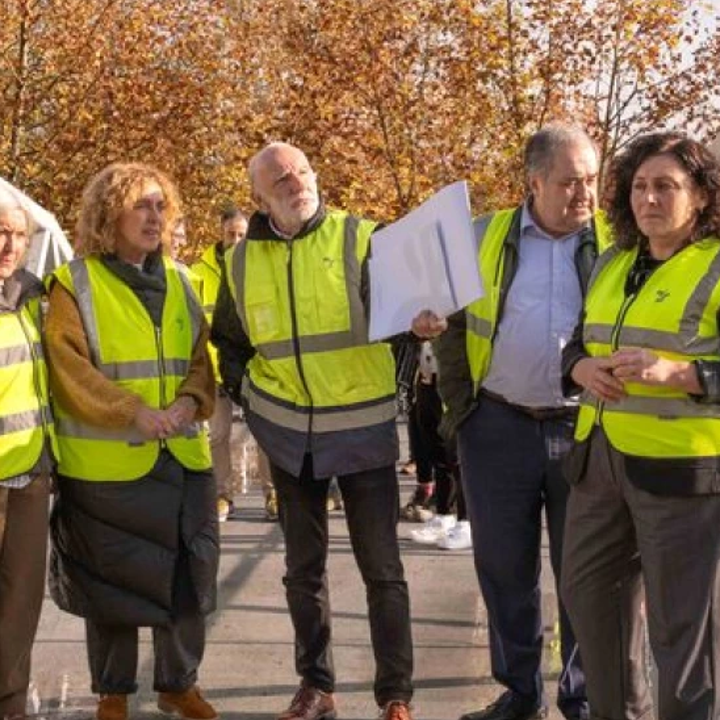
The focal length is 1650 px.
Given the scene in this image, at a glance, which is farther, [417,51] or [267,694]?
[417,51]

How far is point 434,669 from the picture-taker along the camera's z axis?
5.50 meters

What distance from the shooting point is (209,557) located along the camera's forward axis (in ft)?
16.2

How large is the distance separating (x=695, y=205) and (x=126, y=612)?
2.04 meters

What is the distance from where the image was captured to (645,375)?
12.5 ft

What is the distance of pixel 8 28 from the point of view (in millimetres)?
23630

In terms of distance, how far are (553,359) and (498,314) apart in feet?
0.68

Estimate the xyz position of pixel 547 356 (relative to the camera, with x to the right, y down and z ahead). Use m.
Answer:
(0.53, -0.01, 4.67)

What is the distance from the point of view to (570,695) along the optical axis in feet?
15.2

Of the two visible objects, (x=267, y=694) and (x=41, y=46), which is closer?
(x=267, y=694)

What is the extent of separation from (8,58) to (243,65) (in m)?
5.88

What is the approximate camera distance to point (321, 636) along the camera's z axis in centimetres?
493

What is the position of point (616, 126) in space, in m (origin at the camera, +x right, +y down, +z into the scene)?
(4.01, -3.64, 25.70)

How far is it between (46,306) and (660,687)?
2279 mm

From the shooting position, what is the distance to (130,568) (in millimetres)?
4817

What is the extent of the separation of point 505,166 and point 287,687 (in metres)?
21.9

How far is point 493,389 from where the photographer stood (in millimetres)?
4757

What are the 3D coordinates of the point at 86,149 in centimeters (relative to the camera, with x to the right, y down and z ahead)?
(-402, -309, 2434)

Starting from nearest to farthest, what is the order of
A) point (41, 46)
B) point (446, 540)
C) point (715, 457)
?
point (715, 457)
point (446, 540)
point (41, 46)

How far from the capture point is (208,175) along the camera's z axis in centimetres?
2842

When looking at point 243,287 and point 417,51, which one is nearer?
point 243,287

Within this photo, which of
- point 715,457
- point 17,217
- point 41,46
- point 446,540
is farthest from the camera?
point 41,46

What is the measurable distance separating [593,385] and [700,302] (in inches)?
13.1
